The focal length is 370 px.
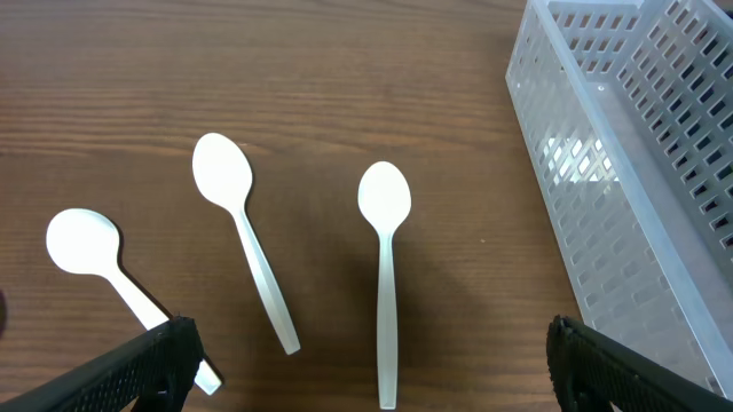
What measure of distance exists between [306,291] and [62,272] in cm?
15.0

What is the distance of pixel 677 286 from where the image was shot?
145 mm

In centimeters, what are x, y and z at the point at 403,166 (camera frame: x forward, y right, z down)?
(28.5, 2.7, -3.1)

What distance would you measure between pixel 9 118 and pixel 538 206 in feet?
1.382

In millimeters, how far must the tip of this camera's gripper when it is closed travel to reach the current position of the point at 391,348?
122

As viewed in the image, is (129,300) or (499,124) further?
(499,124)

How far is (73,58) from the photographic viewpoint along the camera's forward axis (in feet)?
1.133

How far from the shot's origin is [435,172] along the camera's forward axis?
11.17 inches

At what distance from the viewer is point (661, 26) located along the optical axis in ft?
0.979

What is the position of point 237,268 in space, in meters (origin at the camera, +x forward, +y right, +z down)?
(0.232, -0.082, 0.038)

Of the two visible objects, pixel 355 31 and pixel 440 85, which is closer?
pixel 440 85

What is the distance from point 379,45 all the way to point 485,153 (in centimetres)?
16.7

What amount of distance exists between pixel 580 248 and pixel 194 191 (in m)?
0.258

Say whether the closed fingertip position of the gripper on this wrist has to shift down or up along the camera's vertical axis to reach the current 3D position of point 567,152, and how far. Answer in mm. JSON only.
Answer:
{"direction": "up", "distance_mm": 68}

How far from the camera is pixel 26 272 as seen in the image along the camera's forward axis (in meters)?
0.225

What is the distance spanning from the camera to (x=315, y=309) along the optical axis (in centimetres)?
22.0

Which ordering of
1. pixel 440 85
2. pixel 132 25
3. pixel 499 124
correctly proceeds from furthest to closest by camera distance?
pixel 132 25
pixel 440 85
pixel 499 124

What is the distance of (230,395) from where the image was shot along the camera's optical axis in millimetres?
192

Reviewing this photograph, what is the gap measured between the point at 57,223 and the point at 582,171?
33.3cm

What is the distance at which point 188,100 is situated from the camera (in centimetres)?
31.9

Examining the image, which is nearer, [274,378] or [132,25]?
[274,378]

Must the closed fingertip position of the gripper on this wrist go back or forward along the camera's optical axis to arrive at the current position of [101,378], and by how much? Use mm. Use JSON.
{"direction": "back", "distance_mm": 31}

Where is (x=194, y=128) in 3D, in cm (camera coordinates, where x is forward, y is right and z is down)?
(30.0, -14.2, -6.3)

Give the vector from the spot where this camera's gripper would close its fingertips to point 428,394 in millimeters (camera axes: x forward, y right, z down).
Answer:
(101, 33, 66)

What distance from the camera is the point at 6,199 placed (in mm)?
254

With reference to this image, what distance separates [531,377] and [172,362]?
0.617ft

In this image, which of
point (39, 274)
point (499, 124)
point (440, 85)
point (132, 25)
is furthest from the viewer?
point (132, 25)
